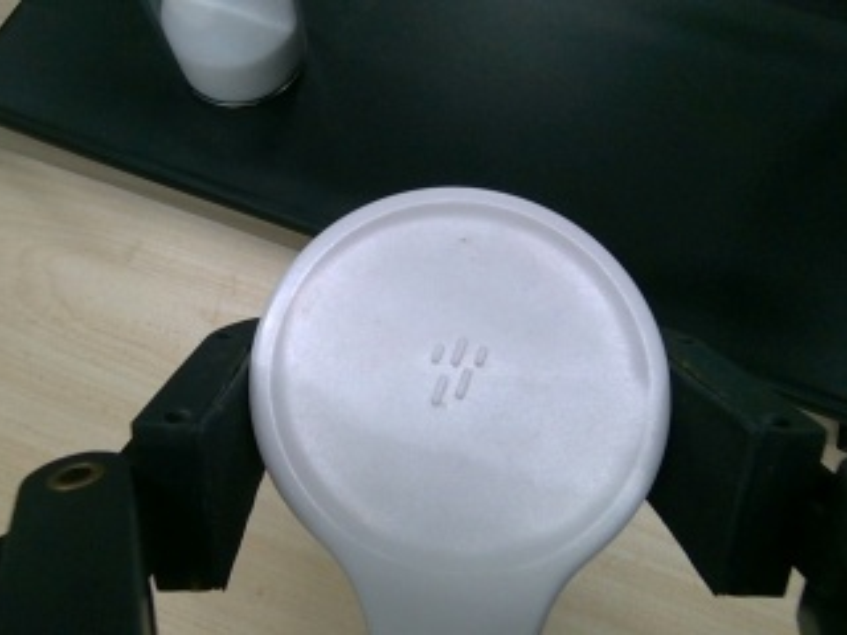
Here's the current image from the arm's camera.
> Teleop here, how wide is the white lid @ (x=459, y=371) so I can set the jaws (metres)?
It measures about 0.055 m.
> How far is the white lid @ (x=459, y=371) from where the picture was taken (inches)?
Depth: 3.0 in.
